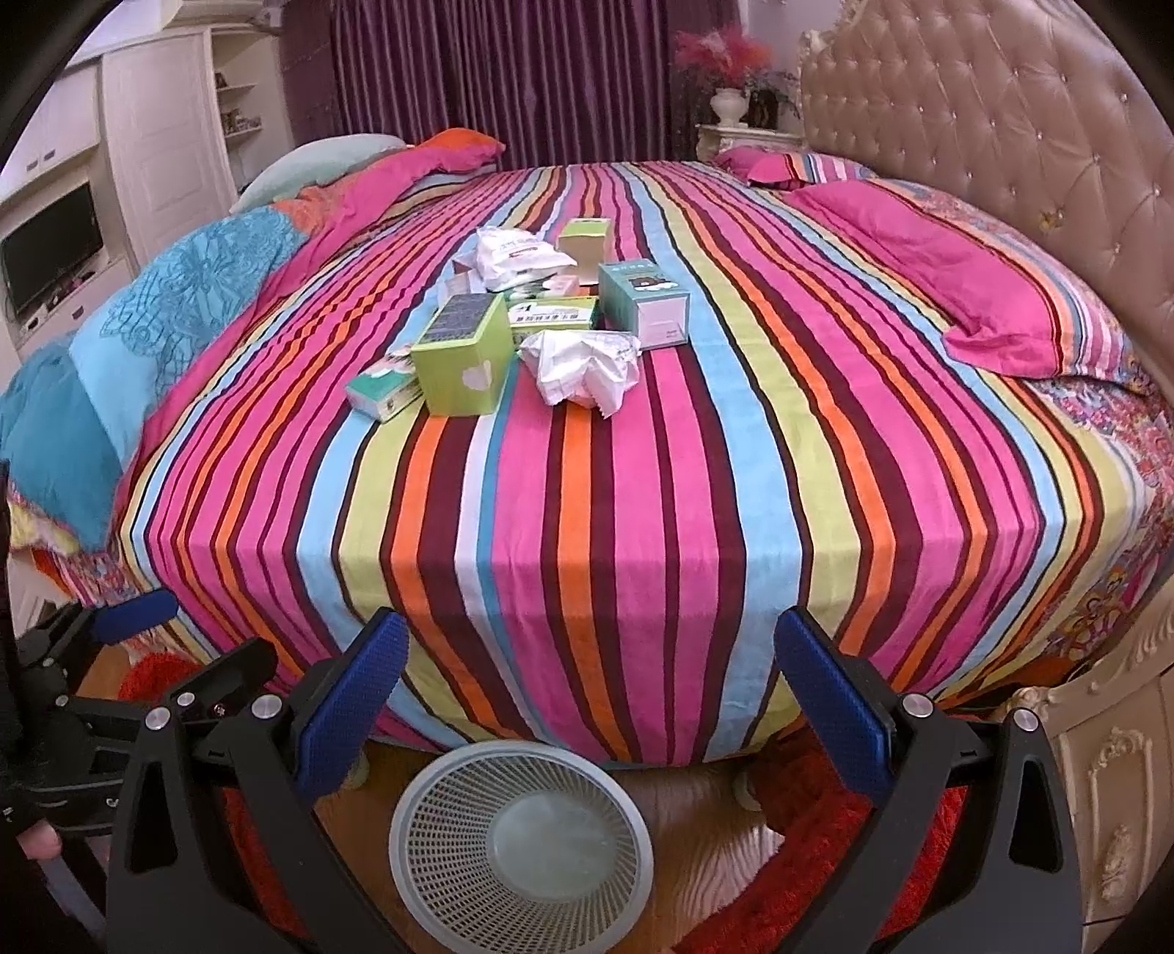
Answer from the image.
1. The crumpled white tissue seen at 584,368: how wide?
Roughly 4.6 centimeters.
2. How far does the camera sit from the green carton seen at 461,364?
Roughly 26.9 centimeters.
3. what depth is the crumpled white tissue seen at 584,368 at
Roughly 25.5 centimeters.
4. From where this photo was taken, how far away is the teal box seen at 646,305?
Roughly 30.8 centimeters.
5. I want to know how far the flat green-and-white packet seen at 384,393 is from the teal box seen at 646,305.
Roughly 20.0 centimeters.
